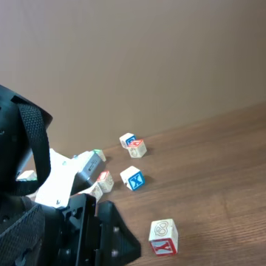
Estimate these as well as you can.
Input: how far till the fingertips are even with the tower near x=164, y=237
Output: 0.134 m
